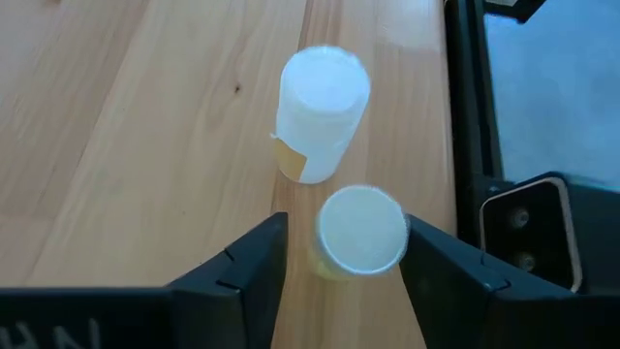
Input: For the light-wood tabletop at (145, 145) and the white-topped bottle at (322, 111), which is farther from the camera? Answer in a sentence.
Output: The light-wood tabletop is further.
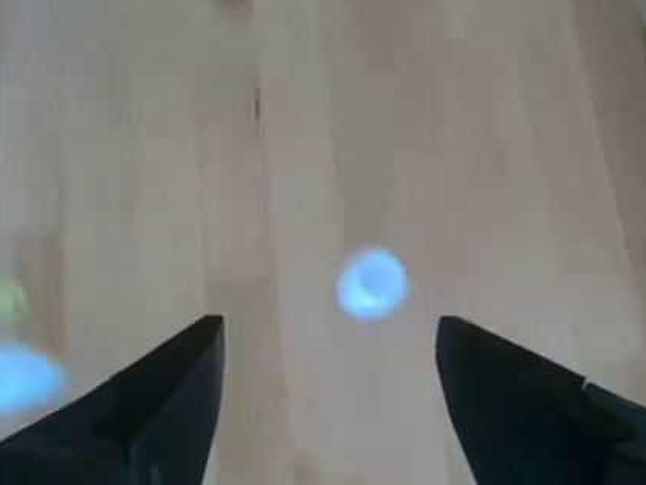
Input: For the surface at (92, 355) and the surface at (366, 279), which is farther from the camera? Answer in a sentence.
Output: The surface at (92, 355) is further.
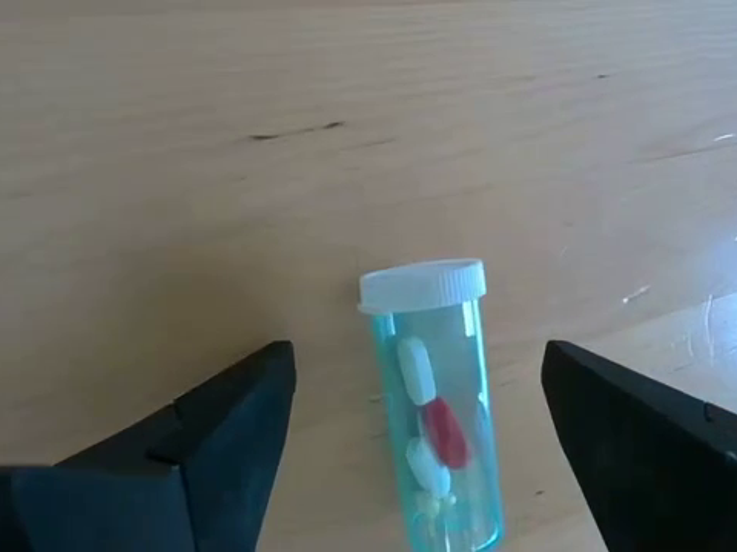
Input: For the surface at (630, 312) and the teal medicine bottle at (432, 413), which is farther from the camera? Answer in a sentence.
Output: The surface at (630, 312) is further.
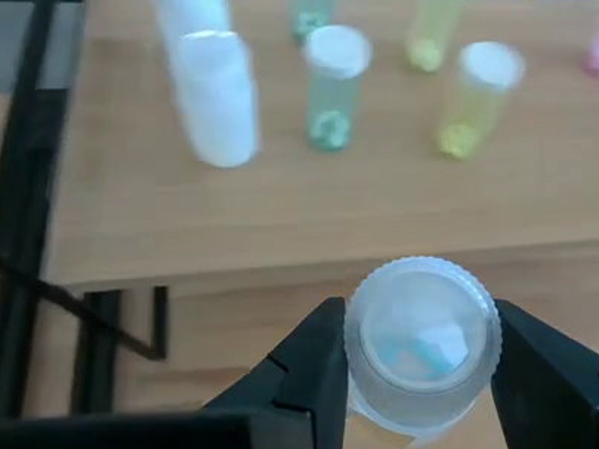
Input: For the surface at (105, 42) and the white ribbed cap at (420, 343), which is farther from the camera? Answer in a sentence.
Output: The surface at (105, 42) is further.
